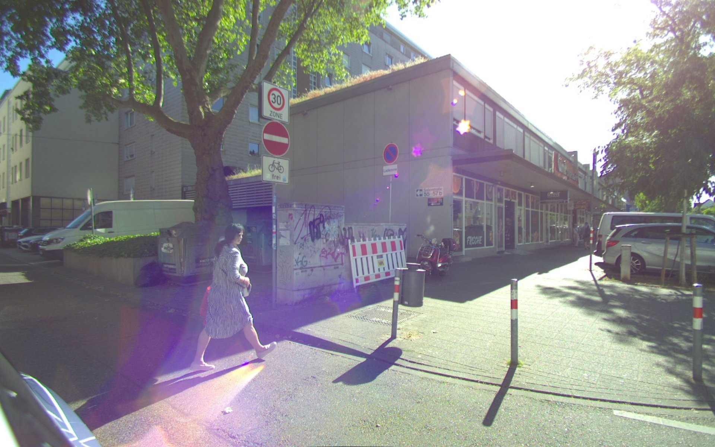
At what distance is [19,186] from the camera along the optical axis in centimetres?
3186

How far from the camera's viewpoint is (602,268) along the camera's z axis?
1218cm

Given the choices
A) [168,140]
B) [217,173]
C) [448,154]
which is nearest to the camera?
[448,154]

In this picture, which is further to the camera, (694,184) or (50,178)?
(50,178)

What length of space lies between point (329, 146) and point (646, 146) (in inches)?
450

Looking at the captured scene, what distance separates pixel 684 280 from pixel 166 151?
29.1m

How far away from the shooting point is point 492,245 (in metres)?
16.4

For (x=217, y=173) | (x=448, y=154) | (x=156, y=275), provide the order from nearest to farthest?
(x=156, y=275), (x=448, y=154), (x=217, y=173)

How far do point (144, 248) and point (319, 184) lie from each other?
330 inches

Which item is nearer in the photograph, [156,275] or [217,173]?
[156,275]

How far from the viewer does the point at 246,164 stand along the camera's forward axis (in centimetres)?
2985

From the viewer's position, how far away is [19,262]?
56.9 feet

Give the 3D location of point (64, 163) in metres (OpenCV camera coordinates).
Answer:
(-23.63, -4.67, 30.51)

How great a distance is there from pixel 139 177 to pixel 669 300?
33580mm

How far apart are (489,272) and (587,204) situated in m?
21.4

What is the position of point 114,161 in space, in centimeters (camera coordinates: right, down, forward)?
(-2128, -526, 3331)

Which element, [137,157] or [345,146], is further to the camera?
[137,157]

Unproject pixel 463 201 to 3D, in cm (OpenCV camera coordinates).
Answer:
(419, -75, 1402)

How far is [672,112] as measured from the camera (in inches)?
334

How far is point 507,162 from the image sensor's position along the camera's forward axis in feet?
41.3

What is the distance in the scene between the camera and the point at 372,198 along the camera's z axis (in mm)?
15214

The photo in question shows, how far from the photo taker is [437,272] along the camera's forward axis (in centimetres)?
914

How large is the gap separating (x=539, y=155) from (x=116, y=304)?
2306 cm
